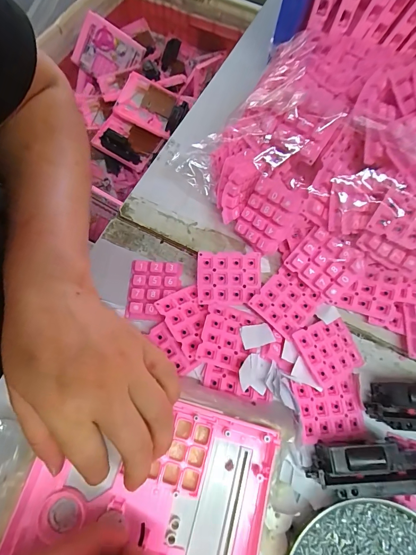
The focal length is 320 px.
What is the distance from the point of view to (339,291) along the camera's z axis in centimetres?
29.0

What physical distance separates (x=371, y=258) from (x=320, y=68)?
0.176m

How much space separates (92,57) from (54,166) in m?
0.796

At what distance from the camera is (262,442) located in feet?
0.780

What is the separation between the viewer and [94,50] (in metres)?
0.840

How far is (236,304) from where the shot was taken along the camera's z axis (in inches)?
11.70

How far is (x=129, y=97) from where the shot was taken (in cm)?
77.8

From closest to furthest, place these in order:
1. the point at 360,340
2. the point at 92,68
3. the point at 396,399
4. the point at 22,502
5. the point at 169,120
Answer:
the point at 22,502
the point at 396,399
the point at 360,340
the point at 169,120
the point at 92,68

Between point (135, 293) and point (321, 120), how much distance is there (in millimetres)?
218

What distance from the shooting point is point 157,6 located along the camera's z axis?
0.932m

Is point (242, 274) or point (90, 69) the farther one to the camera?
point (90, 69)

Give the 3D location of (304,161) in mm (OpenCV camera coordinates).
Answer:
(85, -102, 280)

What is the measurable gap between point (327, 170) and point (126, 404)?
243mm

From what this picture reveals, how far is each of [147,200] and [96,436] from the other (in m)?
0.227

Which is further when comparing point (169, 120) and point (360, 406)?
point (169, 120)

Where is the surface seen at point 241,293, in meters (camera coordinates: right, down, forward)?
(0.031, 0.015, 0.298)

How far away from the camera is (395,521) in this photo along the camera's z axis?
9.57 inches

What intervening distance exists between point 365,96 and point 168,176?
7.83 inches

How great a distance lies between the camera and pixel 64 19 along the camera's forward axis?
83.3 cm

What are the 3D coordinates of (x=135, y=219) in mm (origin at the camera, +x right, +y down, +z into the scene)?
(-75, -60, 326)

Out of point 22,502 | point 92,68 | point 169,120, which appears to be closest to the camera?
point 22,502

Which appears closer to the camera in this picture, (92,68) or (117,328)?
(117,328)

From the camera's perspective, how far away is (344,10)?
12.70 inches
